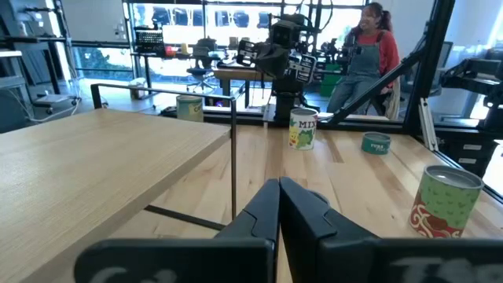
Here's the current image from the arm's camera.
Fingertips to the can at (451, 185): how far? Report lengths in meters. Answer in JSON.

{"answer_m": 0.303}

